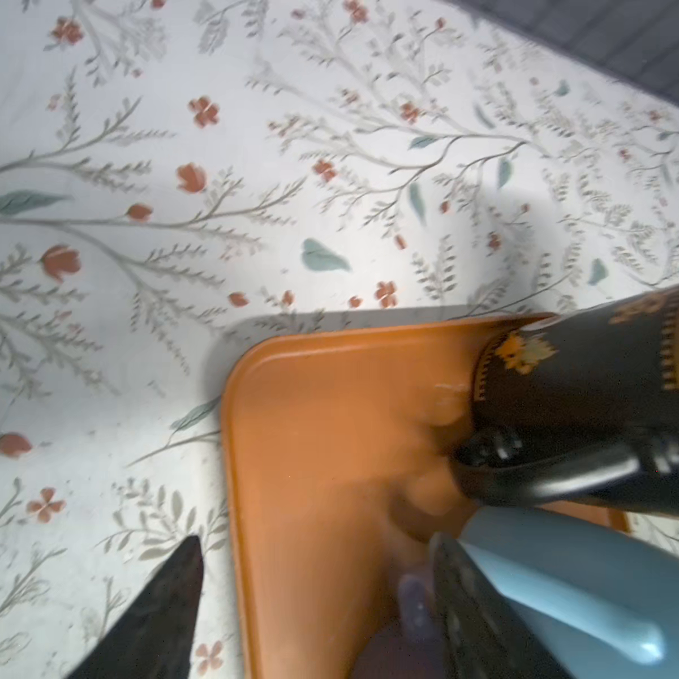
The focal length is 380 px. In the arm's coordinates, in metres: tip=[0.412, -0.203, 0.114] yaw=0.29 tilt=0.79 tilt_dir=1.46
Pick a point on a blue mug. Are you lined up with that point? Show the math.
Blue mug: pixel (627, 611)
Spot straight below the gripper: (240, 507)
Gap right in the image ≈ 0.129 m
Gap up in the image ≈ -0.032 m
Image right, in the arm's axes = (cos(yaw), sin(yaw)) = (cos(0.29), sin(0.29)) = (0.958, 0.286)
Image up, in the arm's axes = (-sin(yaw), cos(yaw)) = (-0.286, 0.958)
Move = gap right × image right + gap up × image up = 0.129 × (0.958, 0.286) + (-0.032) × (-0.286, 0.958) = (0.133, 0.006) m
Target = tip + move = (0.412, -0.203) + (0.133, 0.006) = (0.545, -0.197) m
Distance to move = √(0.133² + 0.006²) = 0.133 m
Lined up (within 0.02 m)? 0.133 ≥ 0.02, so no
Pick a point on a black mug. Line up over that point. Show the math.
Black mug: pixel (646, 402)
Spot straight below the gripper: (240, 507)
Gap right in the image ≈ 0.147 m
Gap up in the image ≈ 0.041 m
Image right, in the arm's axes = (cos(yaw), sin(yaw)) = (cos(0.29), sin(0.29)) = (0.958, 0.286)
Image up, in the arm's axes = (-sin(yaw), cos(yaw)) = (-0.286, 0.958)
Move = gap right × image right + gap up × image up = 0.147 × (0.958, 0.286) + 0.041 × (-0.286, 0.958) = (0.129, 0.081) m
Target = tip + move = (0.412, -0.203) + (0.129, 0.081) = (0.541, -0.122) m
Distance to move = √(0.129² + 0.081²) = 0.152 m
Lined up before the move (within 0.02 m)? 0.152 ≥ 0.02, so no
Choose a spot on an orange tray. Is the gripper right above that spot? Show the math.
Orange tray: pixel (344, 408)
Spot straight below the gripper: (240, 507)
Gap right in the image ≈ 0.055 m
Gap up in the image ≈ 0.043 m
Image right, in the arm's axes = (cos(yaw), sin(yaw)) = (cos(0.29), sin(0.29)) = (0.958, 0.286)
Image up, in the arm's axes = (-sin(yaw), cos(yaw)) = (-0.286, 0.958)
Move = gap right × image right + gap up × image up = 0.055 × (0.958, 0.286) + 0.043 × (-0.286, 0.958) = (0.040, 0.057) m
Target = tip + move = (0.412, -0.203) + (0.040, 0.057) = (0.452, -0.146) m
Distance to move = √(0.040² + 0.057²) = 0.070 m
Lined up (within 0.02 m)? 0.070 ≥ 0.02, so no
